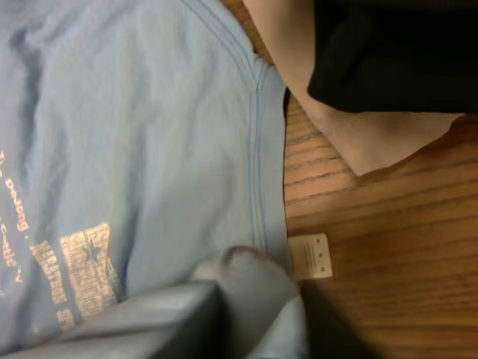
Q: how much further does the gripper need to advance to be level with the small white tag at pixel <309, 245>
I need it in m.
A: 0.091m
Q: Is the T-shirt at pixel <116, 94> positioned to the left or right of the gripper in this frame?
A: left
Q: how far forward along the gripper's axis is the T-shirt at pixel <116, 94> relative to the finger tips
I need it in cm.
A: 16.9cm
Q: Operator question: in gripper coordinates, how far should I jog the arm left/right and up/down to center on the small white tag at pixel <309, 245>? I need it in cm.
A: right 2.7cm, then down 4.9cm
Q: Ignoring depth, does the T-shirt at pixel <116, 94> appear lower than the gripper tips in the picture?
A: no
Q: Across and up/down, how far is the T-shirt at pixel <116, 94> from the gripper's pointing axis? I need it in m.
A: left 0.111m, then up 0.029m
